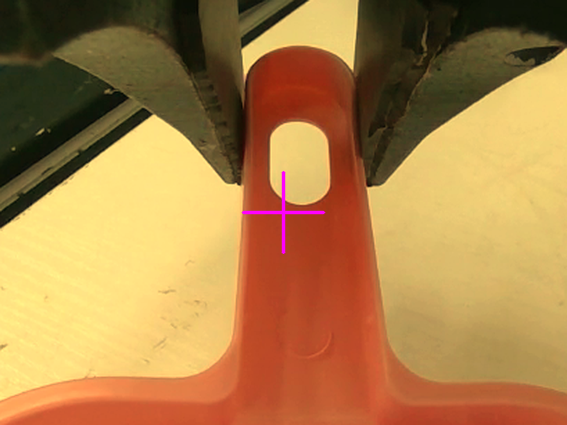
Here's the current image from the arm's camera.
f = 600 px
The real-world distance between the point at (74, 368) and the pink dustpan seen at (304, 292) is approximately 85 mm.
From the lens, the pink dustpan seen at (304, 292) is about 115 mm away.
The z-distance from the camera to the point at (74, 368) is 166 mm.
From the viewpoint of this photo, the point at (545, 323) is 173 mm away.
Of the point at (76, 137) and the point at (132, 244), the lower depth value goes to the point at (132, 244).
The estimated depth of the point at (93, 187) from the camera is 226 mm.
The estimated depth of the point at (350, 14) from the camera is 335 mm.
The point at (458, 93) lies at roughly 88 mm from the camera.
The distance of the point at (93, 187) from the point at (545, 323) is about 162 mm.
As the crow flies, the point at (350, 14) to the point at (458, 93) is 264 mm.
